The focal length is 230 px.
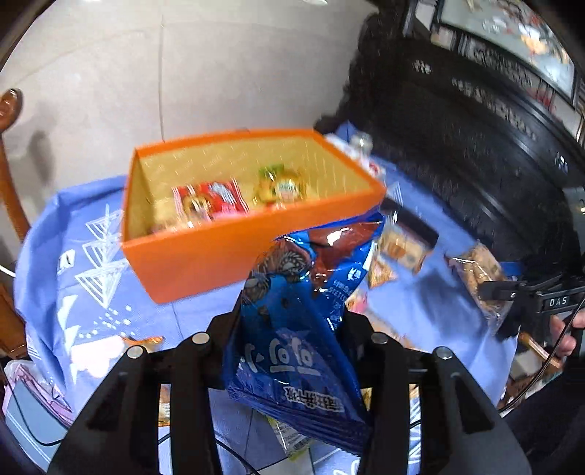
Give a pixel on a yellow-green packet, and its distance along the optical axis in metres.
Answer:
[281,188], 0.382 metres

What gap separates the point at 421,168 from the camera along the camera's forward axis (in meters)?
0.501

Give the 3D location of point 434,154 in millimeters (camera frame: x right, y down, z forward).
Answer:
(383, -229, 472)

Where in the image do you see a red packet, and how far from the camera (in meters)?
[208, 203], 0.337 meters

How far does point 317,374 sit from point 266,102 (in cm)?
56.5

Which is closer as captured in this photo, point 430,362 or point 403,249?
point 430,362

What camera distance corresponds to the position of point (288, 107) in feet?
1.702

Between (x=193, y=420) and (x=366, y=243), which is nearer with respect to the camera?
(x=193, y=420)

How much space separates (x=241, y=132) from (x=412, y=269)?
1.232 ft

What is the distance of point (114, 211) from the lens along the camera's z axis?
0.327 metres

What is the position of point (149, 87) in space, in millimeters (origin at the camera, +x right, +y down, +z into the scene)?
(-270, -296, 294)

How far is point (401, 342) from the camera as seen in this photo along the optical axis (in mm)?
259

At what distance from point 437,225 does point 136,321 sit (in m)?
0.615

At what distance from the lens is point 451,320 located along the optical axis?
0.950ft

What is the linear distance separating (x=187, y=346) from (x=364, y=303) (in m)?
0.244

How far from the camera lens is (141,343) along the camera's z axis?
0.189 metres

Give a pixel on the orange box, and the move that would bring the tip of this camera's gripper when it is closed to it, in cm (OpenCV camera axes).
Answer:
(227, 263), offset (-6.9, -1.0, 11.4)

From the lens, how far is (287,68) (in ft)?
1.406

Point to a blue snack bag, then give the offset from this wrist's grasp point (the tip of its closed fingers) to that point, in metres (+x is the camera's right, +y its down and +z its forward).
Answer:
(303, 314), offset (0.005, -0.010, -0.057)

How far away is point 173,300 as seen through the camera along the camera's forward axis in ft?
0.818

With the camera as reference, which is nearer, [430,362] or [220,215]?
[430,362]
